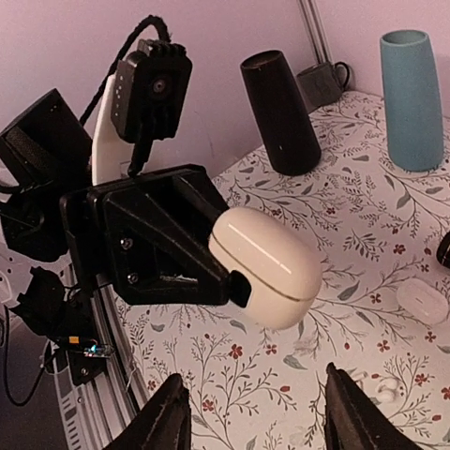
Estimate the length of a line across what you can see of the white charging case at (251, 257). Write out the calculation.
True span ~ 5.0 cm
Opposite edges: (214, 225), (309, 307)
Span in pixels = sqrt((309 - 214)**2 + (307 - 225)**2) = 125 px
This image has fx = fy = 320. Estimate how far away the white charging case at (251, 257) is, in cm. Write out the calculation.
Depth = focal length * true span / span in pixels = 320 * 5.0 / 125 = 12.8 cm
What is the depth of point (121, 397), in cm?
37.8
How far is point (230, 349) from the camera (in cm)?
38.4
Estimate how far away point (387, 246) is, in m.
0.404
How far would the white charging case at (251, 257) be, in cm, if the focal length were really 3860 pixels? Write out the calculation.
Depth = focal length * true span / span in pixels = 3860 * 5.0 / 125 = 154.4 cm
